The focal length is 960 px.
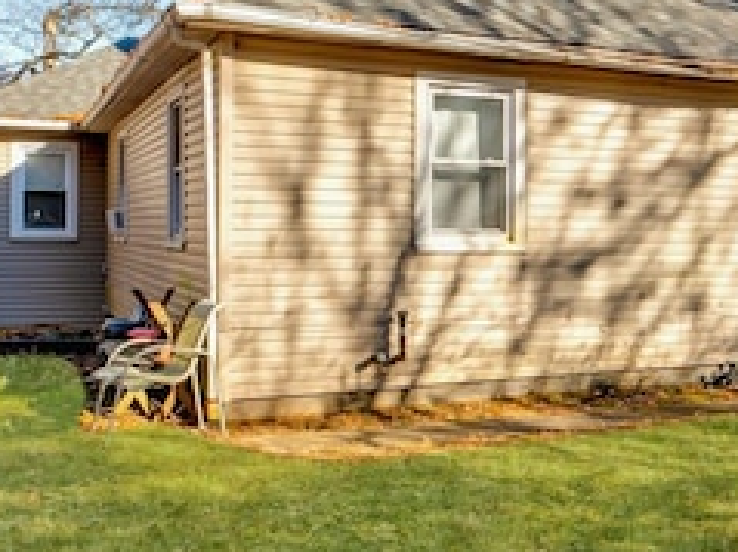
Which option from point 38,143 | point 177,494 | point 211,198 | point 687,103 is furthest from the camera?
point 38,143

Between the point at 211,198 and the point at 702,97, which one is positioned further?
the point at 702,97

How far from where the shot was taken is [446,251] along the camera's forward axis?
25.3ft

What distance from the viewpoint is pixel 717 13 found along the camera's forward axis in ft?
31.2

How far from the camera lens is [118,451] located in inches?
246

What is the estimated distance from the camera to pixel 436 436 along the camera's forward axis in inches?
268

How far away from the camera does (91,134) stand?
564 inches

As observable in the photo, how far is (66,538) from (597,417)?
13.5ft

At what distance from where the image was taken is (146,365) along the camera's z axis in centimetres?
747

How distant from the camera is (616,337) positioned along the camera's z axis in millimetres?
8300

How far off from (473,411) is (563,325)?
116 centimetres

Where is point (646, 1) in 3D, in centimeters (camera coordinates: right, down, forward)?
(284, -280, 926)

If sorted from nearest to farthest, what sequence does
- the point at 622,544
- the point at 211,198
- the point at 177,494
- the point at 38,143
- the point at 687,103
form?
the point at 622,544 → the point at 177,494 → the point at 211,198 → the point at 687,103 → the point at 38,143

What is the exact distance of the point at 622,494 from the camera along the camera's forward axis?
5.09 m

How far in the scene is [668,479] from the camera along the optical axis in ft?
17.6

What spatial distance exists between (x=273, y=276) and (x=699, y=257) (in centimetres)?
392

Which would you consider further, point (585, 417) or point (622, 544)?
point (585, 417)

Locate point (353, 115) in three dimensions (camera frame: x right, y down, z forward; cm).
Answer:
(-9, -125, 735)

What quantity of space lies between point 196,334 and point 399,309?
1547mm

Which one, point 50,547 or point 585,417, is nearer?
point 50,547

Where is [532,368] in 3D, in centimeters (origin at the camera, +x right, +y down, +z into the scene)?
(141, 77, 805)

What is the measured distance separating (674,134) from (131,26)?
20740 millimetres

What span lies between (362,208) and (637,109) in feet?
8.84
